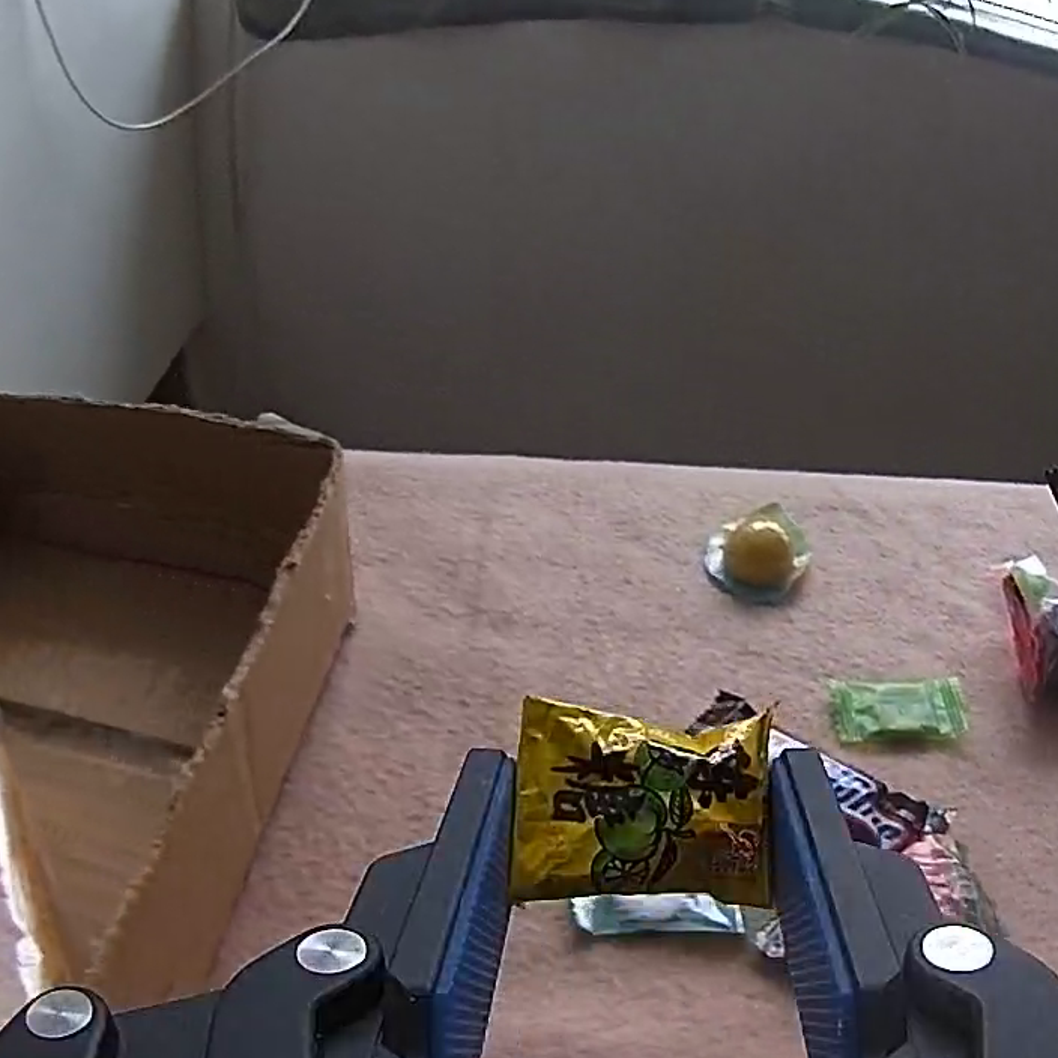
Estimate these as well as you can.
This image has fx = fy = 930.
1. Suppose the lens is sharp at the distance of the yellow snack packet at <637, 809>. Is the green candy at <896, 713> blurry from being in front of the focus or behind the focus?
Behind the focus.
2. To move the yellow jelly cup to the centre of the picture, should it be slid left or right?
Left.
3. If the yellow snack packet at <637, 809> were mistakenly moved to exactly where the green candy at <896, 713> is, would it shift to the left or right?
Right.
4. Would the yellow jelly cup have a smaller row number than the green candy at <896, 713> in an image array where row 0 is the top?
Yes.
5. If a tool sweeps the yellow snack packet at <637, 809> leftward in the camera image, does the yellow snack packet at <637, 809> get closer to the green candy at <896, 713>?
No.
